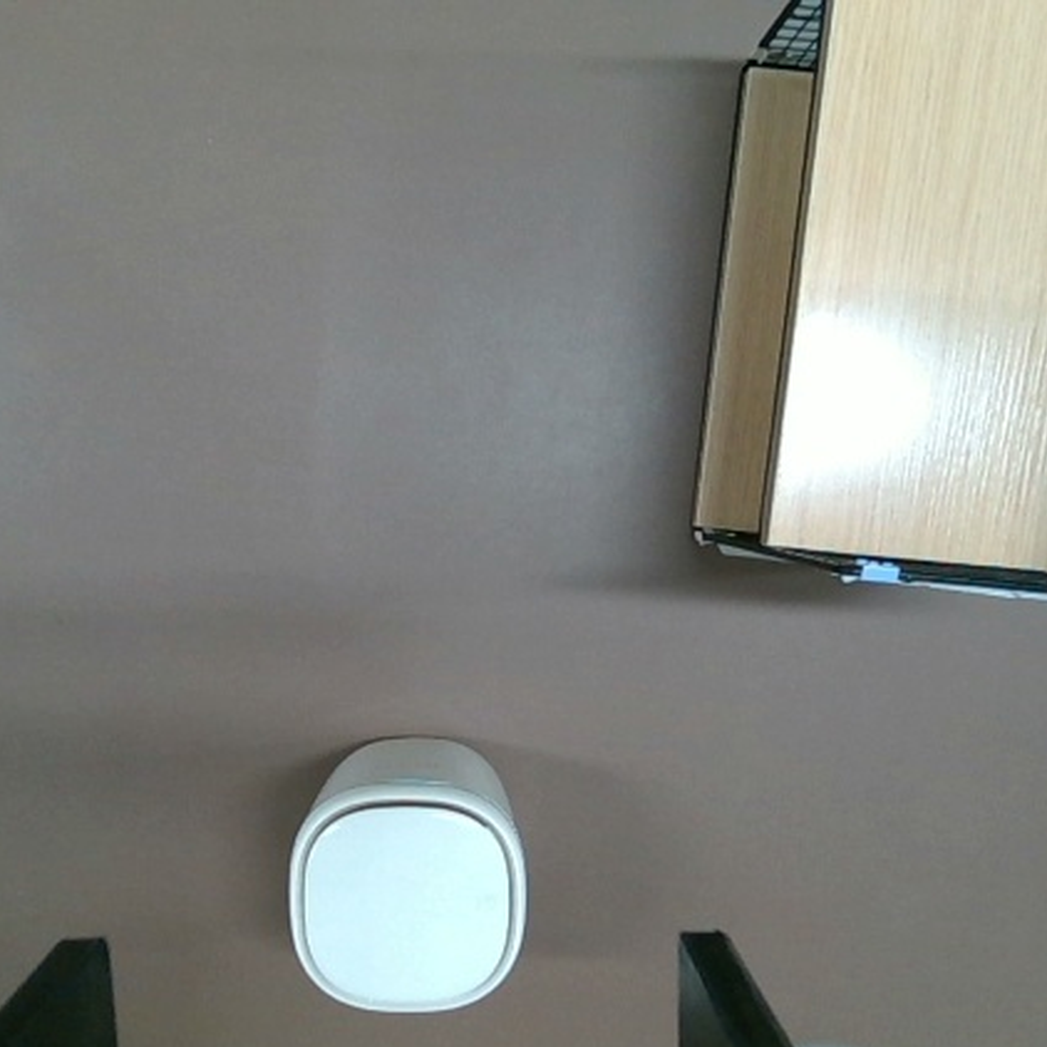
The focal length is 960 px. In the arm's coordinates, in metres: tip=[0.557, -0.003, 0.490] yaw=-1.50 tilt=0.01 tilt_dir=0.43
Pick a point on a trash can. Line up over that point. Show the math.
Trash can: at (410, 872)
Where the gripper would land: (457, 587)
Offset right in the image ≈ -0.027 m
Offset up in the image ≈ -0.145 m
Image right, in the arm's axes = (cos(yaw), sin(yaw)) = (cos(-1.50), sin(-1.50)) = (0.071, -0.997)
Image up, in the arm's axes = (-sin(yaw), cos(yaw)) = (0.997, 0.071)
Move = offset right × image right + offset up × image up = -0.027 × (0.071, -0.997) + (-0.145) × (0.997, 0.071) = (-0.146, 0.017) m
Goal = tip + move = (0.557, -0.003) + (-0.146, 0.017) = (0.411, 0.014) m
Length of the move = √((-0.146)² + 0.017²) = 0.147 m
Lined up before moving (within 0.02 m)? 0.147 ≥ 0.02, so no
